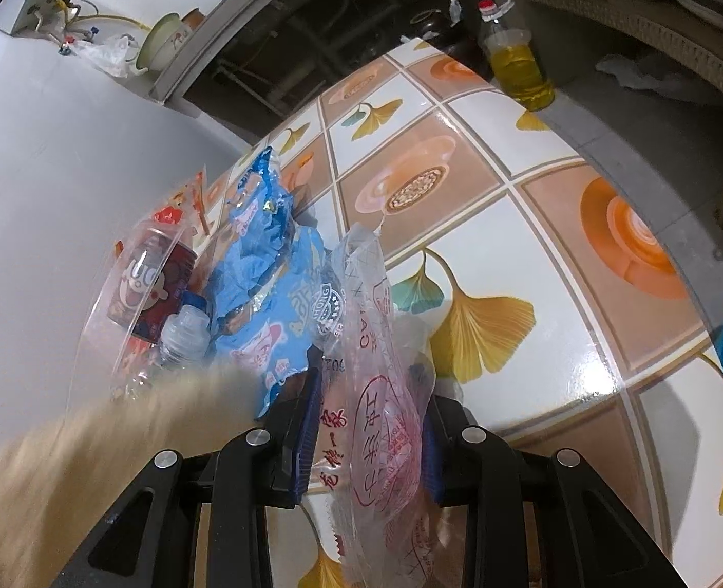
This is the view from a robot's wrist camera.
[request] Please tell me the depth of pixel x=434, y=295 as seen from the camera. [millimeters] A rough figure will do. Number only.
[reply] 139
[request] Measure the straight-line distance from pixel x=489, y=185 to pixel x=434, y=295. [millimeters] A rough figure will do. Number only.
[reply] 62
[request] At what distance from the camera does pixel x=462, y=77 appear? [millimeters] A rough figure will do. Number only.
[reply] 195
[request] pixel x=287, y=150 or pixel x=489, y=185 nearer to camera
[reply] pixel x=489, y=185
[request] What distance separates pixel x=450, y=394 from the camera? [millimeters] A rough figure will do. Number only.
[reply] 116
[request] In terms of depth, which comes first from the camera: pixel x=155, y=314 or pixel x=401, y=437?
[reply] pixel x=401, y=437
